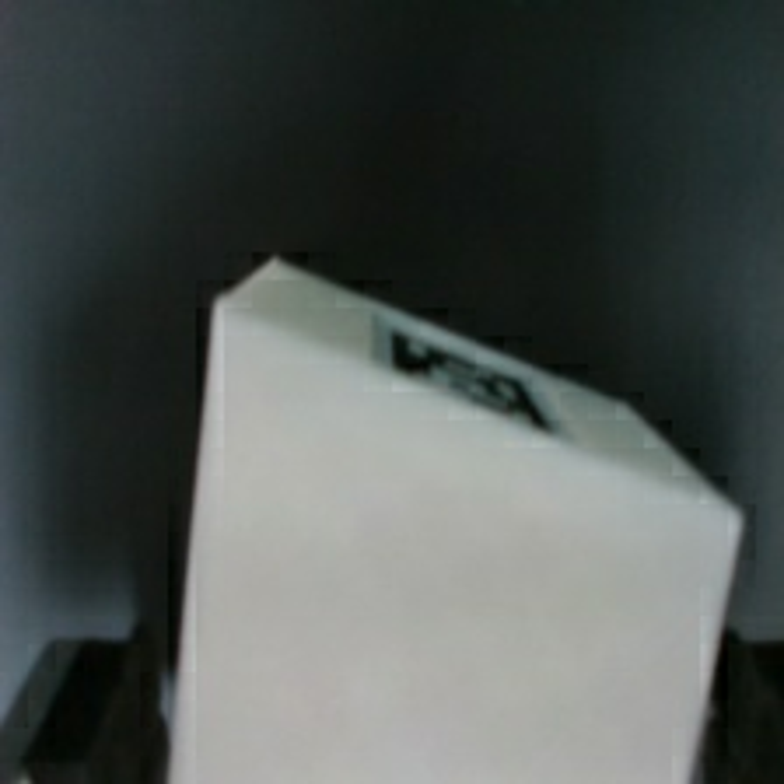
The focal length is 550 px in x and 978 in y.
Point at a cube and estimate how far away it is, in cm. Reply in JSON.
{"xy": [421, 526], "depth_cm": 6.3}
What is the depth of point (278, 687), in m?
0.07
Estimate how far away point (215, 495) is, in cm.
6.2
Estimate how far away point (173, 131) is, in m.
0.09
